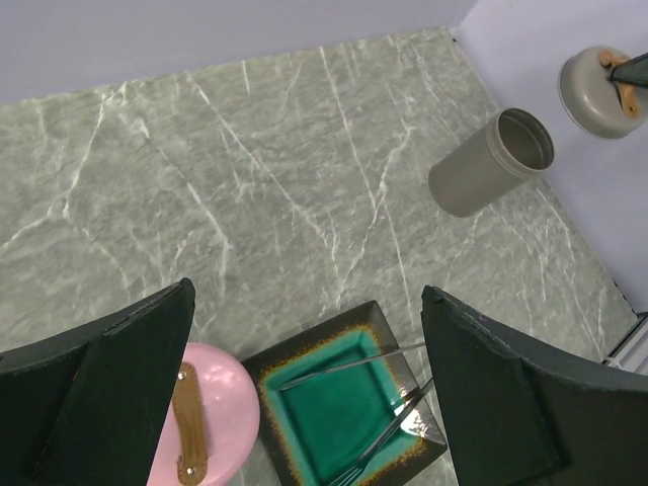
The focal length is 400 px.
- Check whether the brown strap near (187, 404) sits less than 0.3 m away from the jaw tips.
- Yes
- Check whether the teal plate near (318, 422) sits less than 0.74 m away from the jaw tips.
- Yes
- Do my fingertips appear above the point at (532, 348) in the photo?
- Yes
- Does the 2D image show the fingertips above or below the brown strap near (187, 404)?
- Above
